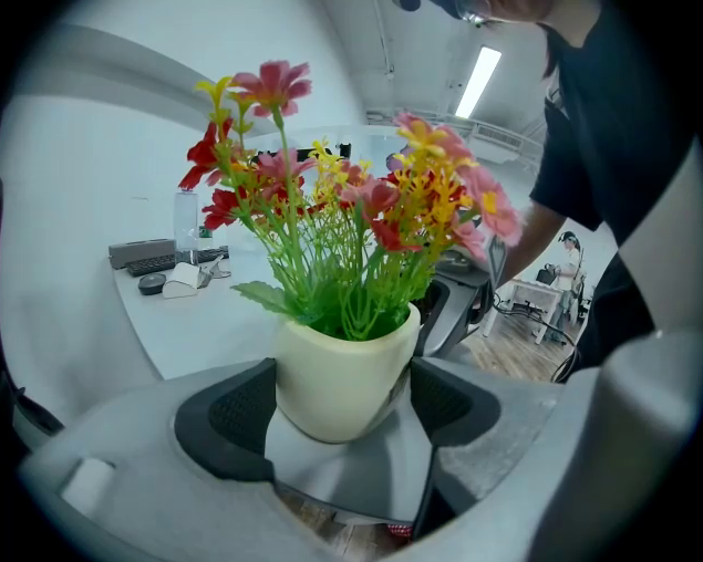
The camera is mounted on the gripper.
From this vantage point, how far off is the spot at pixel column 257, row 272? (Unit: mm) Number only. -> 331
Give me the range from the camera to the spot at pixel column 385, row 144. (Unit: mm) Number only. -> 200
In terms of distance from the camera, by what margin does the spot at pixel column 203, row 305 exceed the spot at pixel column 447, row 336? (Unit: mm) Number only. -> 102
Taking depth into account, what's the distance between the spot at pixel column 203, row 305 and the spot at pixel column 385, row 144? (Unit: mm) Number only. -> 376
